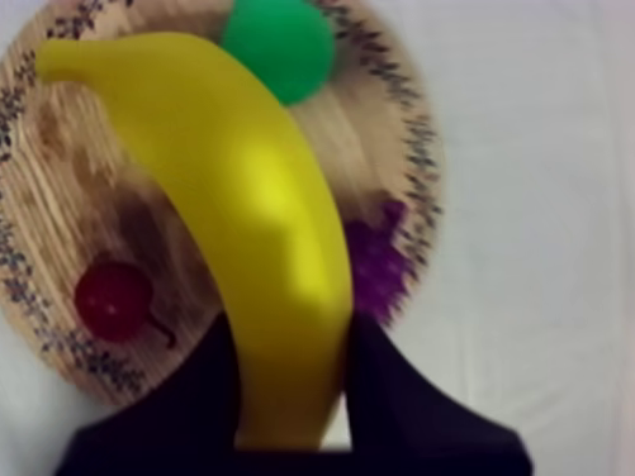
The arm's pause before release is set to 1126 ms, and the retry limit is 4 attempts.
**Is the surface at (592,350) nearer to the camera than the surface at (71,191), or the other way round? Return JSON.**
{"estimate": "surface at (71,191)"}

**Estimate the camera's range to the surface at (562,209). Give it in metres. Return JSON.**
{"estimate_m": 0.371}

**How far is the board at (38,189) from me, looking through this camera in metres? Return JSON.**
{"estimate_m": 0.261}

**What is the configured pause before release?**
1126 ms

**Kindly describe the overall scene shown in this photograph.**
A dark gripper holds a yellow banana in front of the camera. Beneath it, a round wooden plate with a dark decorative border holds a red cherry-like object, a rounded green object and a bumpy purple object. The plate rests on a white surface.

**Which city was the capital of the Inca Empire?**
Cusco

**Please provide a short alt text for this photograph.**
A gripper holds a yellow banana above a round, patterned wooden plate with other colourful items on it.

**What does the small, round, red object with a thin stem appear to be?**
It appears to be a cherry, possibly an artificial one.

